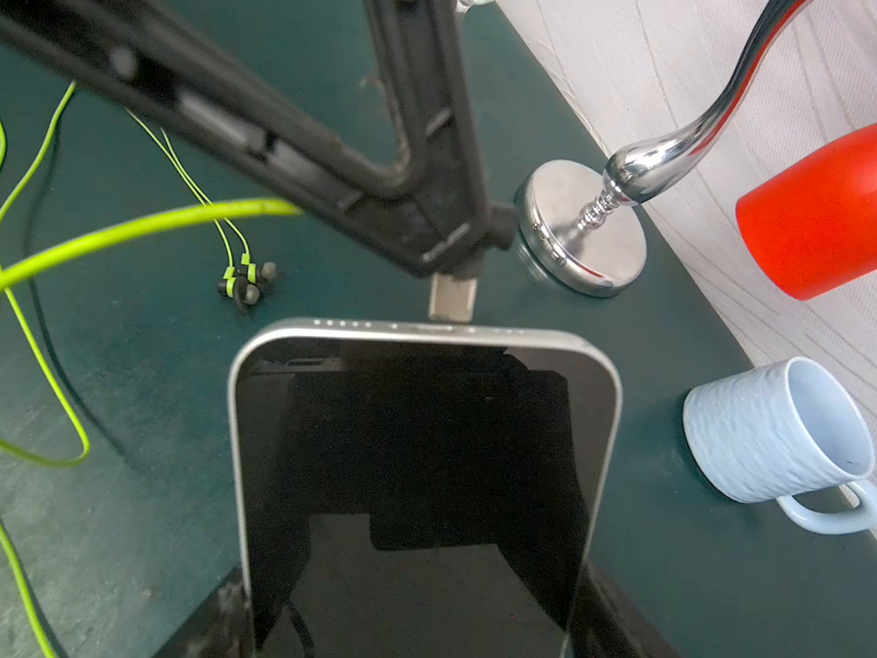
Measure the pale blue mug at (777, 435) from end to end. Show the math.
Physical span ~ 13.7 cm
Opposite edges: (758, 367), (804, 528)
Span in the image = sqrt((804 - 758)**2 + (528 - 367)**2) = 167 px
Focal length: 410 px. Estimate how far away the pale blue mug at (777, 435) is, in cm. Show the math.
Distance = focal length * physical span / span in the image = 410 * 13.7 / 167 = 33.6 cm
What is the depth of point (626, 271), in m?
0.418
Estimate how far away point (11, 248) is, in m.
0.239
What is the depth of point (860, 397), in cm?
42.8
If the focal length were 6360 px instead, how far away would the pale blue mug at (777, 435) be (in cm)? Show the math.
Distance = focal length * physical span / span in the image = 6360 * 13.7 / 167 = 521.7 cm
